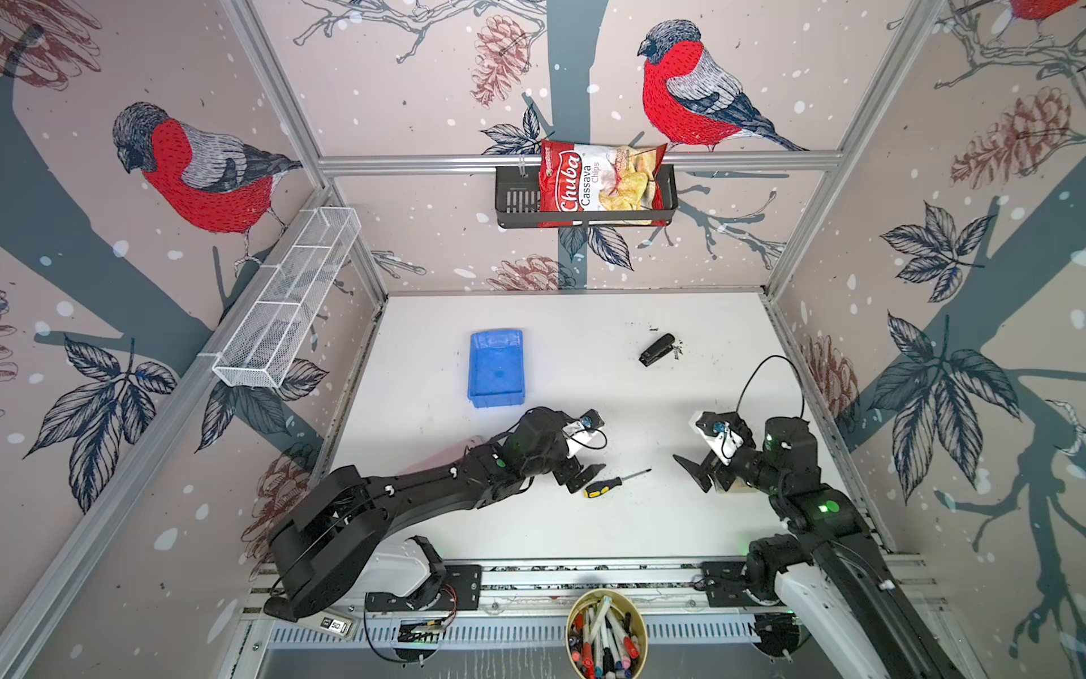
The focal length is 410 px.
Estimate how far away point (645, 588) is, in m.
0.759
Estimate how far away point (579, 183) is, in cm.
89.2
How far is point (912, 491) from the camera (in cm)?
79.3
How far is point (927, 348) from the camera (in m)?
0.744
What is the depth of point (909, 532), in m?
0.815
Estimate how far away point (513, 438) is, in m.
0.653
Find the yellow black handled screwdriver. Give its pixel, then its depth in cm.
(600, 488), 84.4 cm
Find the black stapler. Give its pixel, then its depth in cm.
(663, 346), 106.0 cm
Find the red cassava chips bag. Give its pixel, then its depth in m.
(582, 184), 0.893 m
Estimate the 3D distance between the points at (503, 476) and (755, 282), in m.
1.009
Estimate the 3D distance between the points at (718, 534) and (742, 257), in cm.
74.8
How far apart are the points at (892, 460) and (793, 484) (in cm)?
43.1
